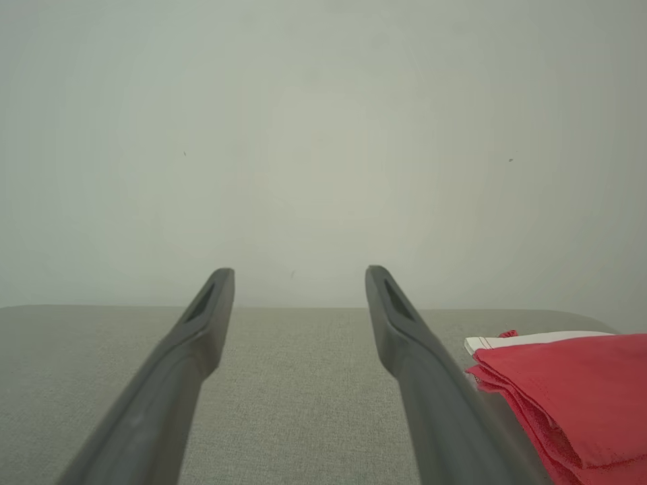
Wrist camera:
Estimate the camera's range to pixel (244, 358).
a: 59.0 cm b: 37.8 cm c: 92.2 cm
b: 37.8 cm
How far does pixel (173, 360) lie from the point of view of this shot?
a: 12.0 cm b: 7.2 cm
b: 7.2 cm
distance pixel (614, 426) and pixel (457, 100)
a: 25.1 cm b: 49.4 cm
b: 49.4 cm
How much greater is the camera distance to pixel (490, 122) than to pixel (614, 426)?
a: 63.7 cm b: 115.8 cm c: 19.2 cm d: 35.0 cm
d: 35.0 cm
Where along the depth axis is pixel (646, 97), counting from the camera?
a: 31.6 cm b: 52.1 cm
b: 52.1 cm
